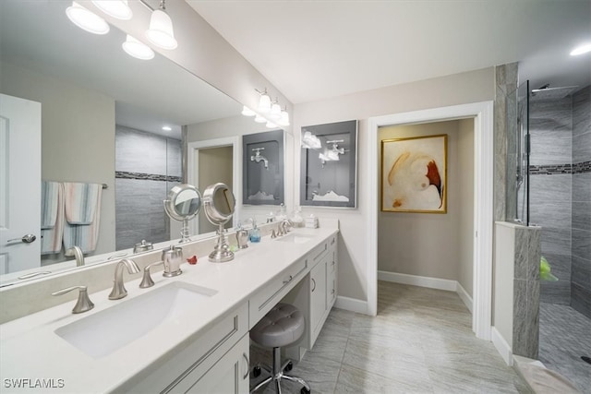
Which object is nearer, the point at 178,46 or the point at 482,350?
the point at 178,46

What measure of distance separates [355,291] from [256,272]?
1.61 meters

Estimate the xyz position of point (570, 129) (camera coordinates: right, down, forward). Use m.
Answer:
(2.95, -0.72, 2.23)

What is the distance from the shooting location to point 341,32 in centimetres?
143

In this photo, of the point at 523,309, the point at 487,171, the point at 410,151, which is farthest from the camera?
the point at 410,151

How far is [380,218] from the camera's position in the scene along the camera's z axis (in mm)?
3090

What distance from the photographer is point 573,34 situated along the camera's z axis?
4.67ft

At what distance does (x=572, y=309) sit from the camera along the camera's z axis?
2180mm

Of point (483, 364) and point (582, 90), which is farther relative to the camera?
point (582, 90)

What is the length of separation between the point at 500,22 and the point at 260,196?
7.09ft

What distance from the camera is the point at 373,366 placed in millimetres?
1535

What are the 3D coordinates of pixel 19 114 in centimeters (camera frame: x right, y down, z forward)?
(-94, -28, 71)

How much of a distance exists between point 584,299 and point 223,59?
13.2ft

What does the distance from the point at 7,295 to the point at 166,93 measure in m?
1.09

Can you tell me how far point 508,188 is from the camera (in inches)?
68.9

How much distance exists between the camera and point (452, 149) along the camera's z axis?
8.75 feet

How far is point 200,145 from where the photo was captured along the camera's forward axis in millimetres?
1442

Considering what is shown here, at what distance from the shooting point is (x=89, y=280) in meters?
0.83

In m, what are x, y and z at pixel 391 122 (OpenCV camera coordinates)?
(0.98, -0.76, 2.12)

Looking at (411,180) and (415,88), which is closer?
(415,88)

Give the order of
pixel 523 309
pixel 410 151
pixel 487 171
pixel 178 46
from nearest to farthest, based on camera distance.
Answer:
pixel 178 46 < pixel 523 309 < pixel 487 171 < pixel 410 151

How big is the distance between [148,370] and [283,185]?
2008 millimetres

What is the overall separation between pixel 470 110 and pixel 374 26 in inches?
46.7
